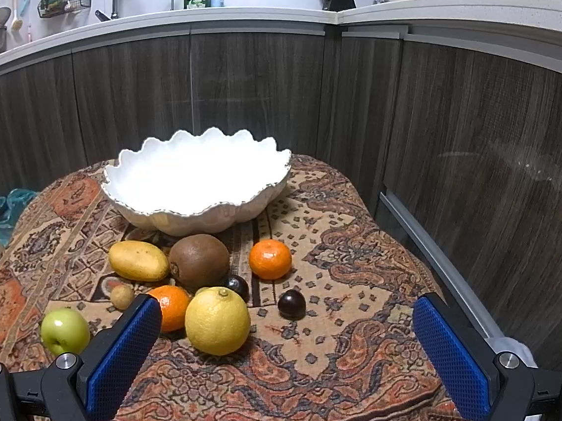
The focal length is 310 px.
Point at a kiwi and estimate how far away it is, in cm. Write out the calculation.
Location: (201, 257)
Opposite edges: (169, 268), (229, 254)
Size in pixels = √((229 - 169)² + (268 - 254)²) = 62 px
Physical size ≈ 6.3 cm
Depth = focal length × physical size / size in pixels = 310 × 6.3 / 62 = 31.5 cm
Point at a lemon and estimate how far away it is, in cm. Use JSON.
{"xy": [217, 313], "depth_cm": 21.2}
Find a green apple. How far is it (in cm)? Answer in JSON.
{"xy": [63, 328], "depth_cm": 19.1}
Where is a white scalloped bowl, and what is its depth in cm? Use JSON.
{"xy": [178, 186], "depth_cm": 48.8}
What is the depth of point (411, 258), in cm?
36.0
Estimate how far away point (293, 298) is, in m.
0.27
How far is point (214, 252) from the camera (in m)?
0.30
